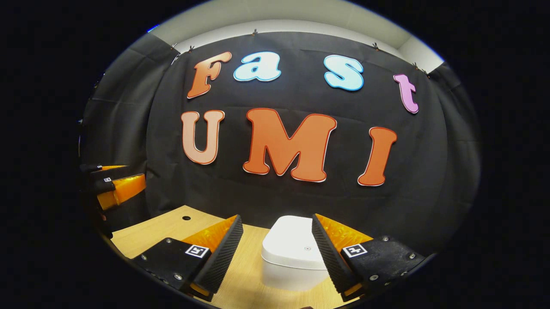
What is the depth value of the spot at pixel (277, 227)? The spot at pixel (277, 227) sits about 324 mm away.
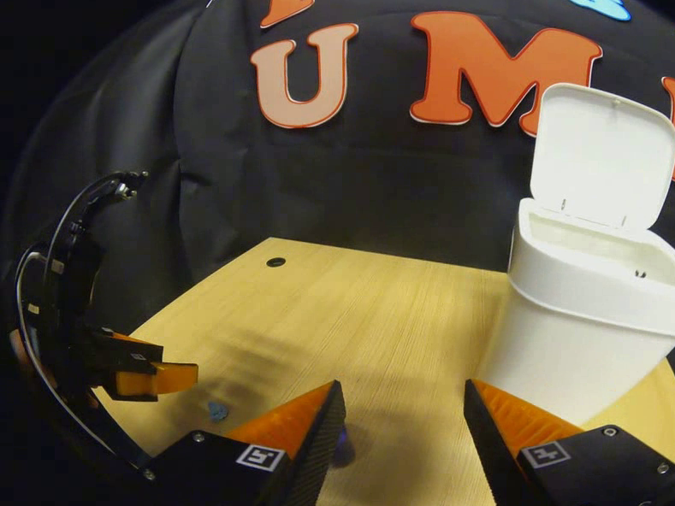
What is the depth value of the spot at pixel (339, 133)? The spot at pixel (339, 133) sits about 549 mm away.
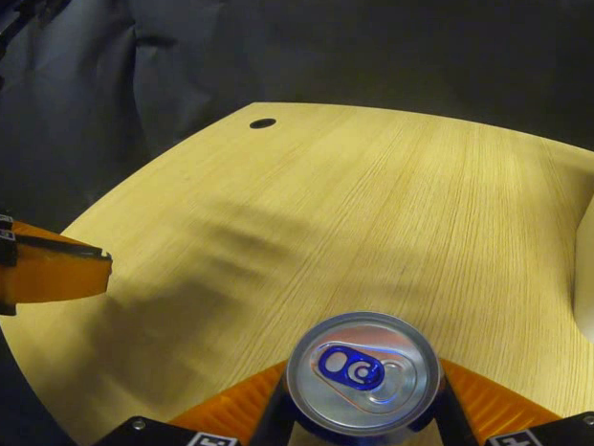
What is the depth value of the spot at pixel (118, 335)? The spot at pixel (118, 335) sits about 253 mm away.
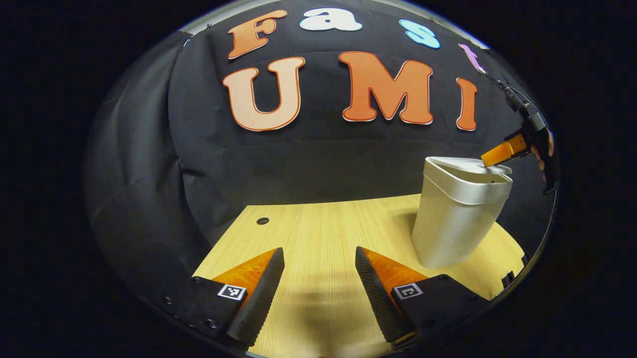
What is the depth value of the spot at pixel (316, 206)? The spot at pixel (316, 206) sits about 691 mm away.
